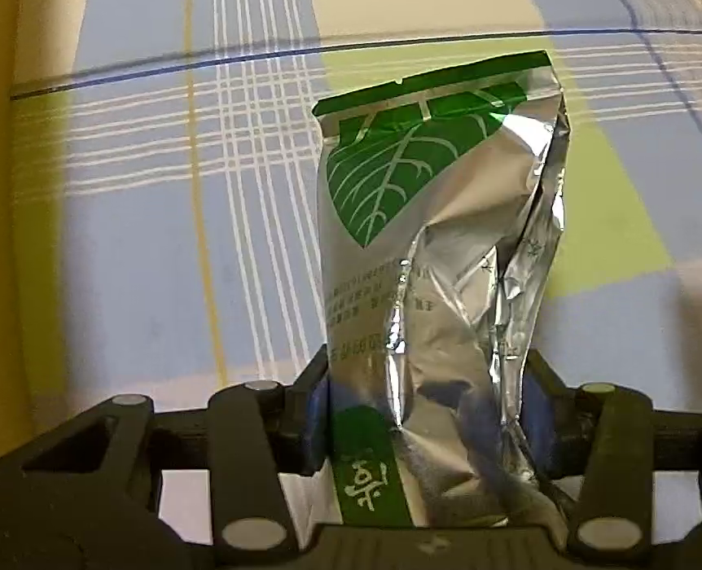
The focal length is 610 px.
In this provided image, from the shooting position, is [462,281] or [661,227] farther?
[661,227]

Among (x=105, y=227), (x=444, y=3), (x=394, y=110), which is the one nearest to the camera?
(x=394, y=110)

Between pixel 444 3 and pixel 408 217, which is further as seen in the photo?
pixel 444 3

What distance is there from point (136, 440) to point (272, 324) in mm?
172

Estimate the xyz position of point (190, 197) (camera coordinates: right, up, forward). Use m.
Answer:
(-0.077, 0.040, 0.282)

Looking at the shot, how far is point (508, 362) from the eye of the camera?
13.1cm

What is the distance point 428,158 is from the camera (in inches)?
5.76

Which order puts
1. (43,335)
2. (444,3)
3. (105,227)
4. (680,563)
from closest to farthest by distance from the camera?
1. (680,563)
2. (43,335)
3. (105,227)
4. (444,3)

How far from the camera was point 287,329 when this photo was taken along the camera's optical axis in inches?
10.13

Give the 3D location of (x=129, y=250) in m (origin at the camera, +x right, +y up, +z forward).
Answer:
(-0.103, 0.014, 0.268)

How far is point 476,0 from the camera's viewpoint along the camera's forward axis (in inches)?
14.03

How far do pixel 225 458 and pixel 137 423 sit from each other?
0.72 inches

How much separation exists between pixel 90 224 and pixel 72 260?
20 mm

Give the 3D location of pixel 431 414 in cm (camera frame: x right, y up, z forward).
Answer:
(1.6, -2.6, 12.2)

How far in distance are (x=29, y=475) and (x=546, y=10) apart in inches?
15.54

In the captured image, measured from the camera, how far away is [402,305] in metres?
0.127

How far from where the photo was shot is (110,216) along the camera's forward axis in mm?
274

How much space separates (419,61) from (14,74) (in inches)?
9.56

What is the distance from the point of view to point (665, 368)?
0.844ft

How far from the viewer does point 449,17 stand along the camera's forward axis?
0.346 m

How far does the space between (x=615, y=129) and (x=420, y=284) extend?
0.823 ft

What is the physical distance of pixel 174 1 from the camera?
0.337m
